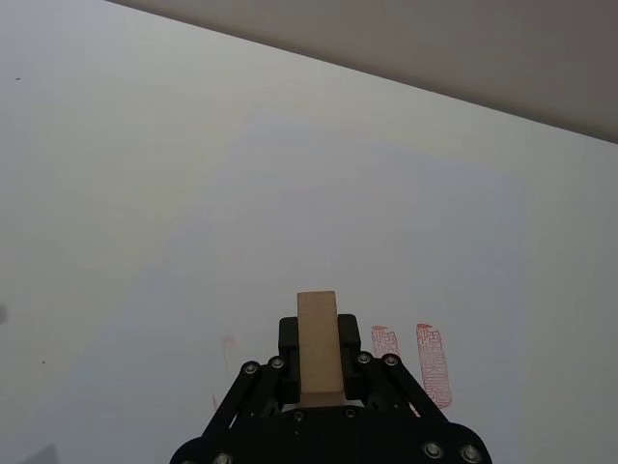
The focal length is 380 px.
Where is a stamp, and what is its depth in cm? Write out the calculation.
Position in the image: (435, 371)
Endpoints: (421, 367), (446, 364)
Apparent size = sqrt((446 - 421)^2 + (367 - 364)^2) = 25 px
Actual size ≈ 1.3 cm
Depth = focal length * actual size / apparent size = 380 * 1.3 / 25 = 19.8 cm
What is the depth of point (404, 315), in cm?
20.1
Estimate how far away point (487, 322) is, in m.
0.20
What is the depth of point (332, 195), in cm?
22.9
